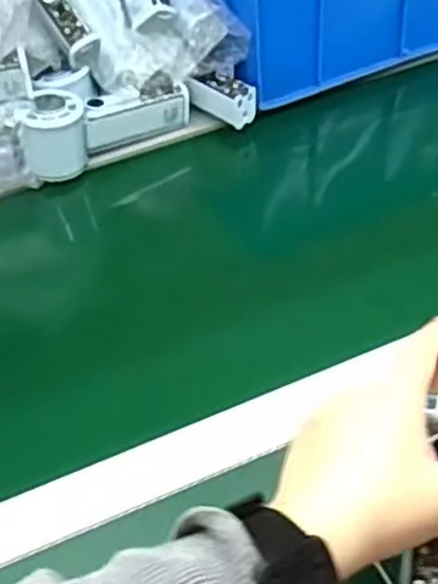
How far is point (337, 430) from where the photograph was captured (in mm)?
343

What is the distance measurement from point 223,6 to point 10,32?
7.50 inches

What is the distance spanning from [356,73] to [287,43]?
0.091 metres

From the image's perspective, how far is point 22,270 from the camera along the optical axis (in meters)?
0.698

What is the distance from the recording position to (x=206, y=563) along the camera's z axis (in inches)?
11.03

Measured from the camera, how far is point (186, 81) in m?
0.690

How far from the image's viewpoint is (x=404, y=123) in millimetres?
764

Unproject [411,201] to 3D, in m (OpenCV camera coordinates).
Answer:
(0.197, -0.091, 0.790)

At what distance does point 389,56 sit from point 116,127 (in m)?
0.275

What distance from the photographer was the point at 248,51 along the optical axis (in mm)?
693

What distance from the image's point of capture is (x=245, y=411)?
0.467 metres

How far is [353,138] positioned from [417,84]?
7.8 cm

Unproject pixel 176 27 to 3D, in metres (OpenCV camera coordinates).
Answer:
(-0.038, -0.229, 0.683)

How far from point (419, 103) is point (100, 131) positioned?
315 mm

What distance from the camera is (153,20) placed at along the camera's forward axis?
0.678 metres

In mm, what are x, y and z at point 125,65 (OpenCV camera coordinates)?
(-81, -192, 664)

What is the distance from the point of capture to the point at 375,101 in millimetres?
750
